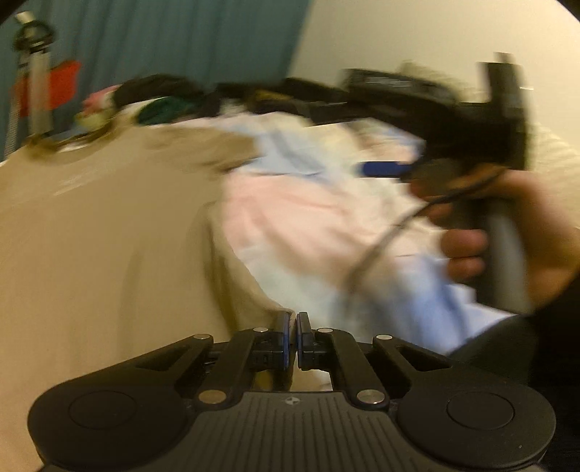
the point at (x=62, y=245) z distance from camera (cm): 23
camera depth of the point at (x=253, y=60) (cm): 156
the point at (x=82, y=256) depth estimate (cm): 23
depth to the point at (x=166, y=39) (cm): 108
estimated depth of the point at (x=305, y=426) (cm): 5
the point at (x=272, y=62)/the point at (x=324, y=172) closer to camera: point at (x=324, y=172)
